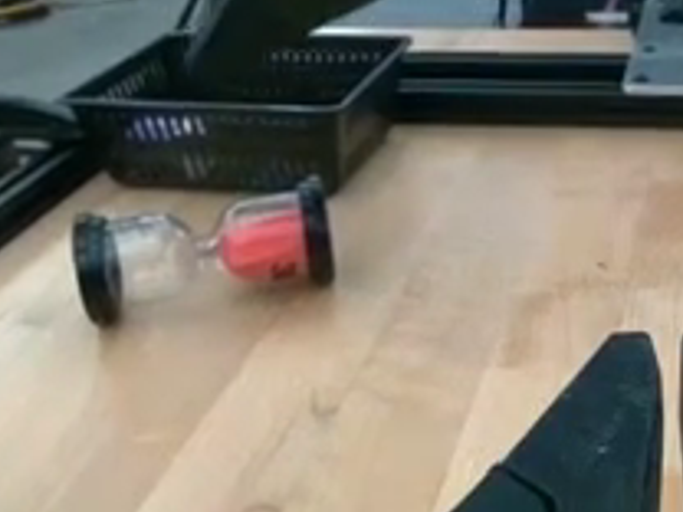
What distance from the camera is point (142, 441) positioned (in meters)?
0.393

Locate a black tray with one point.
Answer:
(241, 103)

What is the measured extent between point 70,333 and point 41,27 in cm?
360.2

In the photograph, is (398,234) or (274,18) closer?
(274,18)

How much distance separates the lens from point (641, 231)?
470mm

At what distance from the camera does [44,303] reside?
489 mm

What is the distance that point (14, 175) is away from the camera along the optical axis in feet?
1.901

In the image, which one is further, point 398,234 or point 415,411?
point 398,234

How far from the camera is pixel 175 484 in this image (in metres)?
0.370

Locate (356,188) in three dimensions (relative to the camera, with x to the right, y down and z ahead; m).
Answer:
(0.010, -0.035, 0.550)

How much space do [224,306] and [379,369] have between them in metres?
0.088

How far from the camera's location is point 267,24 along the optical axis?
352 mm

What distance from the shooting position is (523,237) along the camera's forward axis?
1.575ft

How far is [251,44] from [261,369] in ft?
0.421

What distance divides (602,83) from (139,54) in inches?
10.35

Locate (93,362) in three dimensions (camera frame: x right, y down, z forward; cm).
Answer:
(-9.2, 4.0, 44.3)

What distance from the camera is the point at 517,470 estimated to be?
7.5cm
